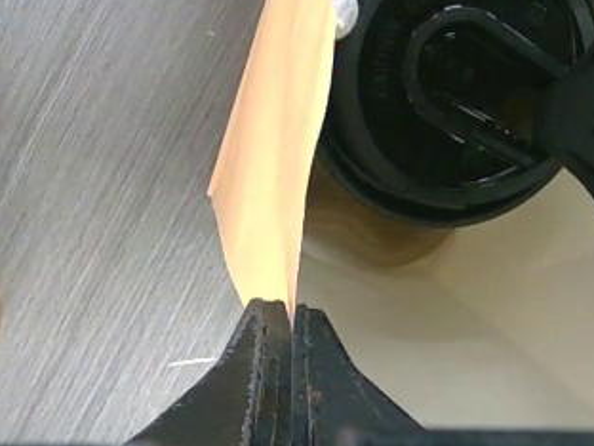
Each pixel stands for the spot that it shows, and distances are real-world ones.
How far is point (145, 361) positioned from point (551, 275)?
0.218 m

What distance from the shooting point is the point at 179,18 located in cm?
36.8

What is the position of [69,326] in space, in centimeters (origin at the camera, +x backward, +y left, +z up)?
(-38.1, 11.6, -5.3)

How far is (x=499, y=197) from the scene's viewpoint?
0.696ft

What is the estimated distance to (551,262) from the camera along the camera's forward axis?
0.875 feet

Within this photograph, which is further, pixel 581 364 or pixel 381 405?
pixel 581 364

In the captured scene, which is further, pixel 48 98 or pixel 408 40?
pixel 48 98

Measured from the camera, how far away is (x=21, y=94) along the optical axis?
36.0 centimetres

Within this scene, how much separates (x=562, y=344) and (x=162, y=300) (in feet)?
0.695

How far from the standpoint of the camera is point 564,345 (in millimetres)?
243

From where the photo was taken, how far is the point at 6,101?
35.9cm

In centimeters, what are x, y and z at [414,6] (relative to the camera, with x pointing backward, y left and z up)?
(-19.0, -3.0, 5.5)

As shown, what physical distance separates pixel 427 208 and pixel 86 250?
0.710 feet

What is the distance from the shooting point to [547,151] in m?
0.185

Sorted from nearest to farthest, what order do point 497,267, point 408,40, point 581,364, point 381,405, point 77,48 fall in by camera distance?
point 381,405 → point 408,40 → point 581,364 → point 497,267 → point 77,48

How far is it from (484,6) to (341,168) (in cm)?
5.7

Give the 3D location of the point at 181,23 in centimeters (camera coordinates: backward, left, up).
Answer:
(-36.8, 5.7, 9.8)

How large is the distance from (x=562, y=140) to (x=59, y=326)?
0.282 metres

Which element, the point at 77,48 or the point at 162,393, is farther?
the point at 162,393

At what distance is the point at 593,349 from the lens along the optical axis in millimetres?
229

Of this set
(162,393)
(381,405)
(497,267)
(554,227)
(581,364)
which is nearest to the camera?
(381,405)

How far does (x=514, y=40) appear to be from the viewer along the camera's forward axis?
0.640ft

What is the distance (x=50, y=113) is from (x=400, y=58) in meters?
0.226
